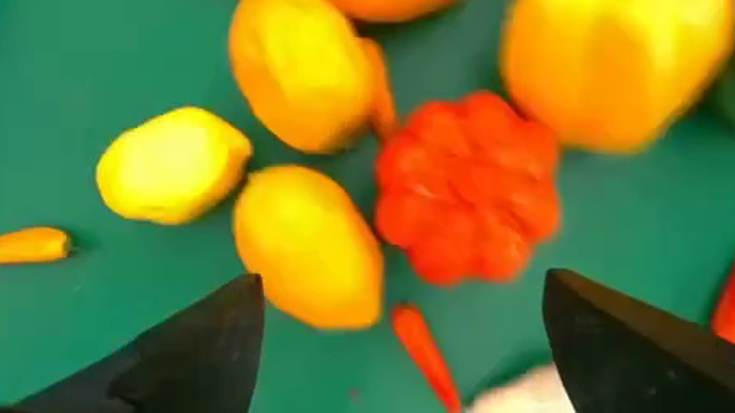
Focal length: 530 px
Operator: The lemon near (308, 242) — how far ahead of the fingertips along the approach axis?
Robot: 4.0 in
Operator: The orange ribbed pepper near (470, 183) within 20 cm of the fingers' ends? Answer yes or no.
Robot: Yes
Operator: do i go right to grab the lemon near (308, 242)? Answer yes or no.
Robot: No
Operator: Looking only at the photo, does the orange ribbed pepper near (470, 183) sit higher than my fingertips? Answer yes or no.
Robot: Yes
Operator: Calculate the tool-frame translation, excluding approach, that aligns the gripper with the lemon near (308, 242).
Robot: Left by 1.0 in, then down by 1.3 in
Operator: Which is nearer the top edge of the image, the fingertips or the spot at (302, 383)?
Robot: The fingertips
